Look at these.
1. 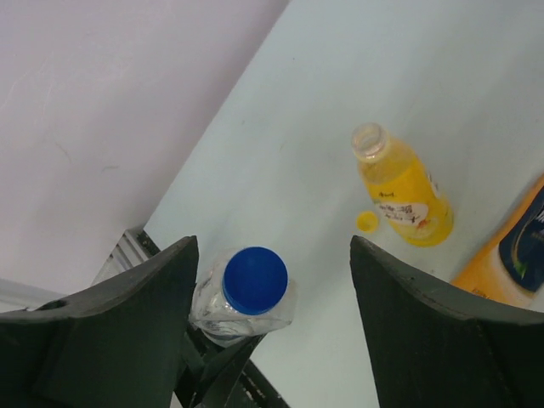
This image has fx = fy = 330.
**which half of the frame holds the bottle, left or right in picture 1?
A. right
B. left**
A

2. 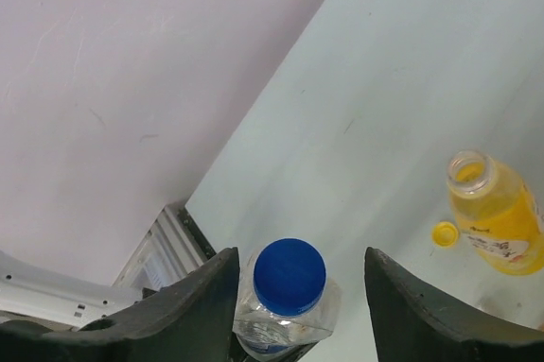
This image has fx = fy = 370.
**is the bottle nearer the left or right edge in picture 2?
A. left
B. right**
B

